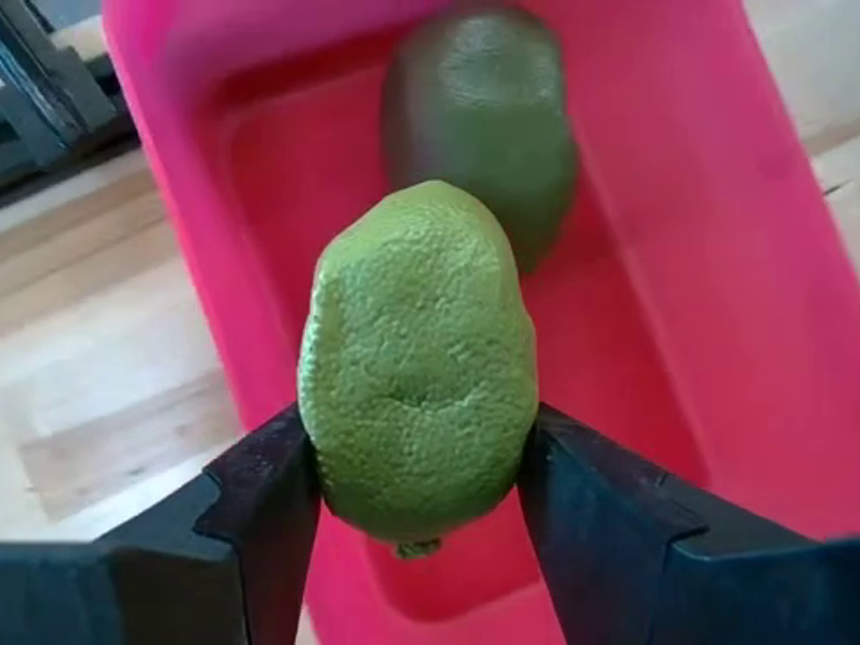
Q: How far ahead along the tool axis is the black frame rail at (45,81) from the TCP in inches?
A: 2.9 inches
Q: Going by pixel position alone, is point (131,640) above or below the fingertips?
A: Below
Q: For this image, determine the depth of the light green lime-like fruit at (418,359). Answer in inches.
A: 3.4 inches
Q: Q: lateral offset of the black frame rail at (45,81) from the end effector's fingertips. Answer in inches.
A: Left 3.9 inches
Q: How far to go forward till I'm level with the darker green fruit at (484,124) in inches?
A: 1.9 inches
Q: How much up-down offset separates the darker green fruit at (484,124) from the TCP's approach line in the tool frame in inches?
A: Up 2.1 inches
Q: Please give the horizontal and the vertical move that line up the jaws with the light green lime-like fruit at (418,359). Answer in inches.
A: Left 0.1 inches, up 0.8 inches
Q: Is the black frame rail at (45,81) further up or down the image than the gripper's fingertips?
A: Up
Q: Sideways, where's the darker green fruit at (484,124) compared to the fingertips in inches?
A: Right 0.7 inches
